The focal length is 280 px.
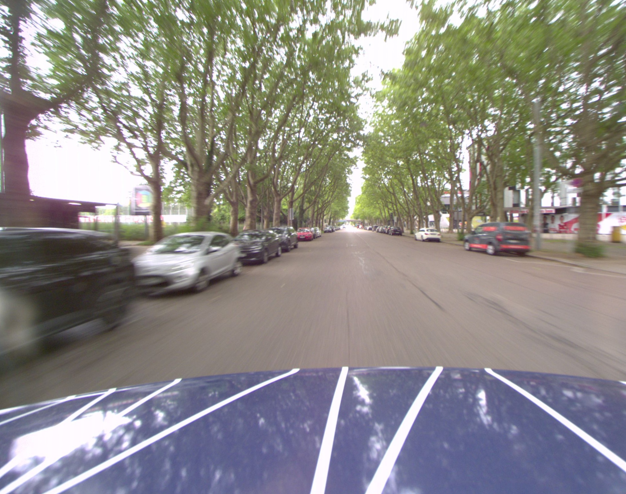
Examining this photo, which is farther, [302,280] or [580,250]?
[580,250]

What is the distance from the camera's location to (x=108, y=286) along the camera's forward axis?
192 inches

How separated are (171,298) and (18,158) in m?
4.14

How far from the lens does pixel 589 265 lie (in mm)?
10219

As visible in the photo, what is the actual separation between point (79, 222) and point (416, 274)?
28461mm

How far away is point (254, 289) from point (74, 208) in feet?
75.4

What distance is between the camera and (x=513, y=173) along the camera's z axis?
124 ft

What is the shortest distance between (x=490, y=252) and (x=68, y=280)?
15.8 metres

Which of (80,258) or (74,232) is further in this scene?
(74,232)

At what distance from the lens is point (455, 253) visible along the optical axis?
15.4 m

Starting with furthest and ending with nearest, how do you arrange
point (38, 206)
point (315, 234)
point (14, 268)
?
1. point (315, 234)
2. point (38, 206)
3. point (14, 268)

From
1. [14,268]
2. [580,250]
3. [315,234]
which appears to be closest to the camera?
[14,268]

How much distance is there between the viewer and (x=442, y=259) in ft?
41.5

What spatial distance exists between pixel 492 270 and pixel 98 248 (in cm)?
1094

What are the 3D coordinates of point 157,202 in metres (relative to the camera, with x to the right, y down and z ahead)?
(-11.08, -3.29, 21.73)

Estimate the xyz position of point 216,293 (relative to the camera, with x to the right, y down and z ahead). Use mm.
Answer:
(-2493, 1217, 7893)

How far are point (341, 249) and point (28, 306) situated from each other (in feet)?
51.9

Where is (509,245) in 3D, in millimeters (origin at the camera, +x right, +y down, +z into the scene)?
(9757, -59, 12668)

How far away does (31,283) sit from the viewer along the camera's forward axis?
3.88m

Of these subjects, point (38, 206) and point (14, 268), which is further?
point (38, 206)

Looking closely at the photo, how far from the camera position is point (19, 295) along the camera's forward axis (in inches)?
144

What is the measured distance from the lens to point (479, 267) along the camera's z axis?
10138 millimetres

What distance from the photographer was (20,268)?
3.89 metres
